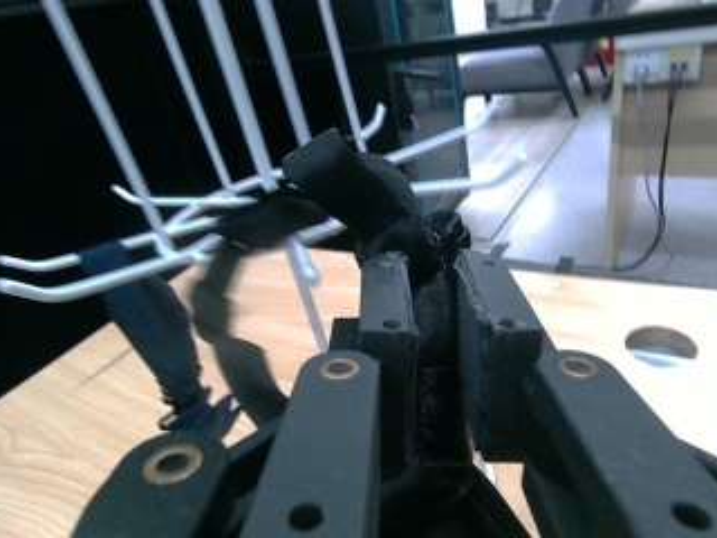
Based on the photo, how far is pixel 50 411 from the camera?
456 mm

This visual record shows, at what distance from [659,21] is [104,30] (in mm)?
1174

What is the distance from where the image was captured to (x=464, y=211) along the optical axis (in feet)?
6.944

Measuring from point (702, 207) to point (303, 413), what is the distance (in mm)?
2111

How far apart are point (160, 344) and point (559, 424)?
0.190 m

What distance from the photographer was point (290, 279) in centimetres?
56.9

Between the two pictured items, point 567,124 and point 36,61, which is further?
point 567,124

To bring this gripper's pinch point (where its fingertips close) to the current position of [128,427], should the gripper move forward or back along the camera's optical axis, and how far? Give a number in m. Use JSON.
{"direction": "forward", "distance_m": 0.300}

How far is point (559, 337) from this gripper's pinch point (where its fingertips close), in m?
0.319

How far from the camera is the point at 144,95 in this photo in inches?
49.48

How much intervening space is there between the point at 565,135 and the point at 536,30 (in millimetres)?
1928

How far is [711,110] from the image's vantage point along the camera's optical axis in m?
1.156

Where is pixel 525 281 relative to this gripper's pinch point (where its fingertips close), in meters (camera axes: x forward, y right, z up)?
(0.357, 0.148, -0.004)

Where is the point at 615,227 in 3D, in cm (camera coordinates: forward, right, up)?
(146.1, 80.0, 12.9)

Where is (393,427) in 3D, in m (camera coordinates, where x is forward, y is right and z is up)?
(0.078, 0.006, -0.025)

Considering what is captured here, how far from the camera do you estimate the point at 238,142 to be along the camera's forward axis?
4.985ft

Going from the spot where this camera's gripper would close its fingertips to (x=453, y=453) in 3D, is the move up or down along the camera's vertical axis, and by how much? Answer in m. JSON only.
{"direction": "down", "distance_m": 0.025}

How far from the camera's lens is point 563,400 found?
6.2 centimetres

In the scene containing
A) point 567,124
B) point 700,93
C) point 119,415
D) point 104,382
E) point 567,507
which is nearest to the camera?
point 567,507

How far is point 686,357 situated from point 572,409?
0.359 m

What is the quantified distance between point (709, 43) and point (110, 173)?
144.6 centimetres

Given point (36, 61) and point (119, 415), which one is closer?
point (119, 415)

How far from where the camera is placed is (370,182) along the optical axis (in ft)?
0.357

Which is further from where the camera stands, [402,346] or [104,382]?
[104,382]

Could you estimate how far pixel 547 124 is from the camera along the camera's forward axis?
9.464 ft

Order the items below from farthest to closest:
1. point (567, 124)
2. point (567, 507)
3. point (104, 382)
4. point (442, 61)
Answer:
point (567, 124)
point (442, 61)
point (104, 382)
point (567, 507)

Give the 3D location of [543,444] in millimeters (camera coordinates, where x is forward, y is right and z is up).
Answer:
(67, 26, -25)
